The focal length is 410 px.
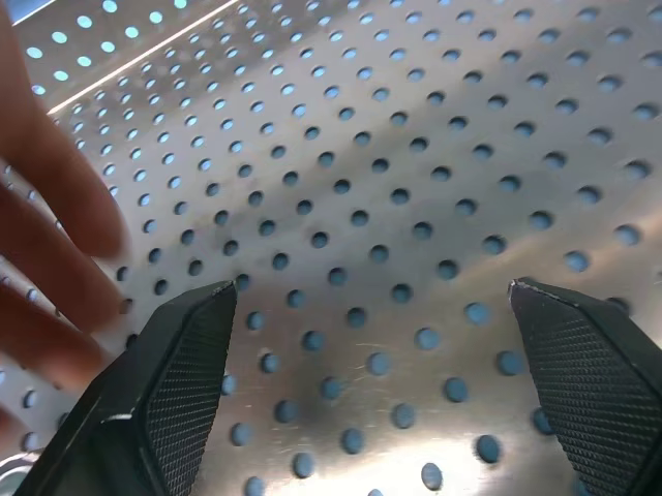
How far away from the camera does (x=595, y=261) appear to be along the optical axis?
110mm

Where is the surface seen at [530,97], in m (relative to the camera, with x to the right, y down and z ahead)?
(0.071, -0.052, 0.141)

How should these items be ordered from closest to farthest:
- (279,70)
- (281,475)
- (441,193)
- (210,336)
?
(210,336) < (281,475) < (441,193) < (279,70)

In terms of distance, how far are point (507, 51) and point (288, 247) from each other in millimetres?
111

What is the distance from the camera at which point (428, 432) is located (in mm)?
102

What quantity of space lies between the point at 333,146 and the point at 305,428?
10.0 cm

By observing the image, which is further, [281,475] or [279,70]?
[279,70]

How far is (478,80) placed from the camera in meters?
0.151

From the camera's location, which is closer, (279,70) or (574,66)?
(574,66)

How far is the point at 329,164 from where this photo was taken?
6.02 inches

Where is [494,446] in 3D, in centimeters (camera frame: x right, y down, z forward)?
(4.1, 4.8, 9.6)

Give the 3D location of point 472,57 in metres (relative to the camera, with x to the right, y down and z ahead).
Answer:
(0.057, -0.073, 0.156)

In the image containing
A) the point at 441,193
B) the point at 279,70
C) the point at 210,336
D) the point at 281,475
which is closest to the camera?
the point at 210,336

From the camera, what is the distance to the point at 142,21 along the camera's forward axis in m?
0.222

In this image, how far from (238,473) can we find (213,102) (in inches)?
6.12

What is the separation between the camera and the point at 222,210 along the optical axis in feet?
0.520

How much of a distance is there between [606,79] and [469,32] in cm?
5.4

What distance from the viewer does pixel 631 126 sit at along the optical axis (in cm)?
12.5

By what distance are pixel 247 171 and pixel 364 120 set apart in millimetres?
50

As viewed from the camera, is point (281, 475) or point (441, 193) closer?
point (281, 475)

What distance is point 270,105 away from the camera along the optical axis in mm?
178

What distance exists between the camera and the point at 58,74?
227mm

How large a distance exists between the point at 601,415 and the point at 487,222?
0.066 m
